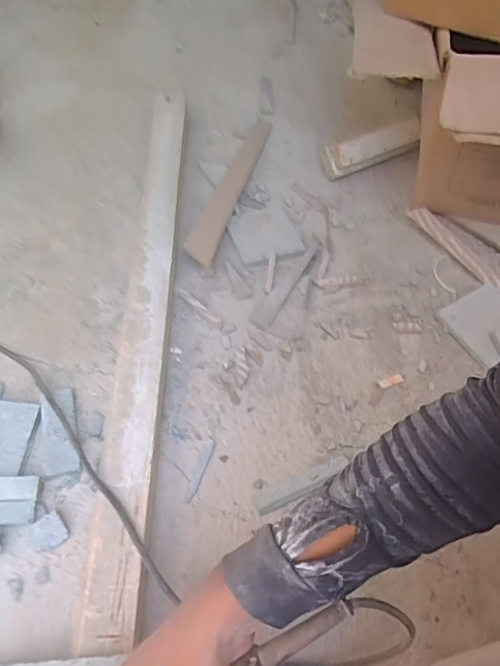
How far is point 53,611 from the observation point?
1.482 feet

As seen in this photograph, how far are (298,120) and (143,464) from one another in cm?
72.5

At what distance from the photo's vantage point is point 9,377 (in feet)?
1.91

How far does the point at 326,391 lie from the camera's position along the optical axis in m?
0.60

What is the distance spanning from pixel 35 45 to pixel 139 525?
980 millimetres

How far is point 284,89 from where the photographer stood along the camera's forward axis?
0.98 meters

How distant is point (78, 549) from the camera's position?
482 mm

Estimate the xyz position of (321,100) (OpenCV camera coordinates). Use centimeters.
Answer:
(14.7, -47.7, 97.9)

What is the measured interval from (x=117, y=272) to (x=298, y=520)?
1.590 feet

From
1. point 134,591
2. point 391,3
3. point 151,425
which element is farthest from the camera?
point 391,3

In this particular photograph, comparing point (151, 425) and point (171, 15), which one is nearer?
point (151, 425)

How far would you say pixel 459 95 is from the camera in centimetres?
60.2

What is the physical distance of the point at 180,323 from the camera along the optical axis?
2.101 feet

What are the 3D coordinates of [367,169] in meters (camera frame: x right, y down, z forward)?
(0.199, -0.277, 0.809)

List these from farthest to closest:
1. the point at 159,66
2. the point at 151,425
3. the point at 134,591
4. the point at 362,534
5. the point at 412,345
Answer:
the point at 159,66 → the point at 412,345 → the point at 151,425 → the point at 134,591 → the point at 362,534

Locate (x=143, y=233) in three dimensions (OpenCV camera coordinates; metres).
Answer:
(-0.148, -0.138, 0.664)

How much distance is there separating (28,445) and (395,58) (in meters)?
0.74

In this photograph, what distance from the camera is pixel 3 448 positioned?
1.711ft

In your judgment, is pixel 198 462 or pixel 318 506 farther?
pixel 198 462

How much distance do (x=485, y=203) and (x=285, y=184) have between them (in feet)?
1.02

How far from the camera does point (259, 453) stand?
1.806ft

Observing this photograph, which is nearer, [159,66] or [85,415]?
[85,415]

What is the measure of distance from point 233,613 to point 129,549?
0.19 meters
